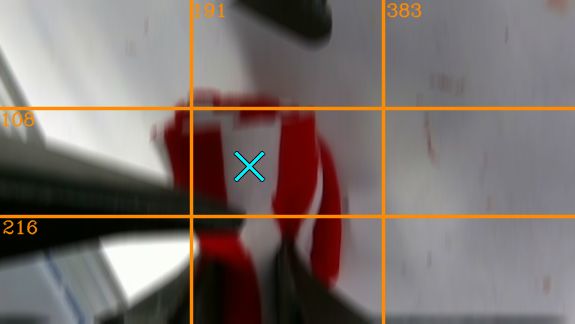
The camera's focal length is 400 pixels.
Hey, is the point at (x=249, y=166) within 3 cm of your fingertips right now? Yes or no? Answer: no
